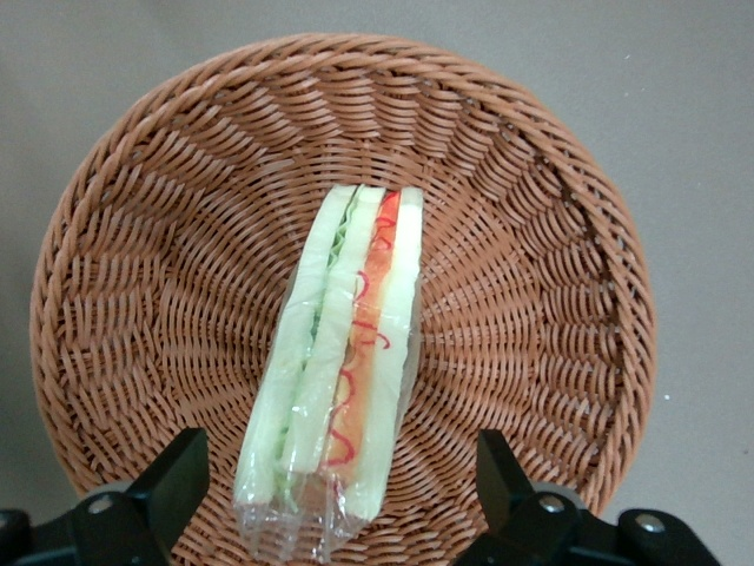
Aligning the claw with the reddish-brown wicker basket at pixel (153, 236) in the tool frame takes 10.7cm to the left and 6.6cm up.
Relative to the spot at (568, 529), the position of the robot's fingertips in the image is higher.
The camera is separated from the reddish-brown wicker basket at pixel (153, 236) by 24.1cm.
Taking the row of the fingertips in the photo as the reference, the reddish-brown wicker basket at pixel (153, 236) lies above it.
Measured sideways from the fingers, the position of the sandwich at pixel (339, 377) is 0.2cm to the left.
